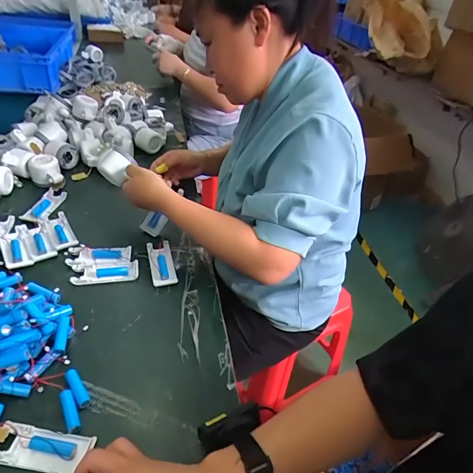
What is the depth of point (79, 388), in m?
0.44
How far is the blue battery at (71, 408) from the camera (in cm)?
42.1
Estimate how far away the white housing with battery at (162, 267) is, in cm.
62.0
